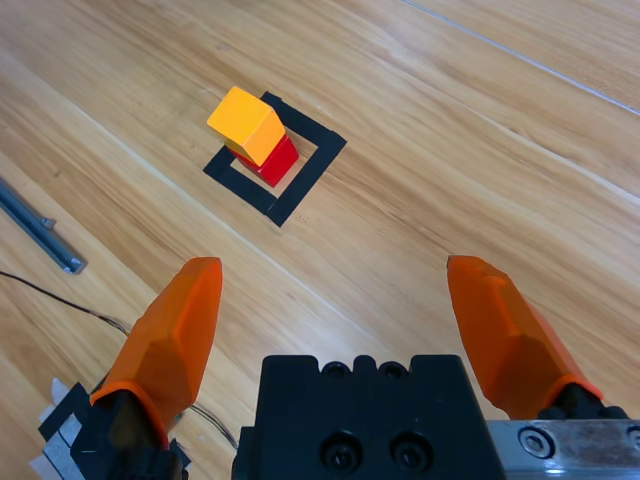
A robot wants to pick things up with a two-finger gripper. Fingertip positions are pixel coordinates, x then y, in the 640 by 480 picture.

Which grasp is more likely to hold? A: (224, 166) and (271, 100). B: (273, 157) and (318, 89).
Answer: A

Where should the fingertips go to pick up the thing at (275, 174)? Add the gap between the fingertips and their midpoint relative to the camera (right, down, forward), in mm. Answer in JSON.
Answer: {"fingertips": [[229, 161], [278, 111]], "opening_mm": 58, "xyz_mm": [-55, -94, 328]}

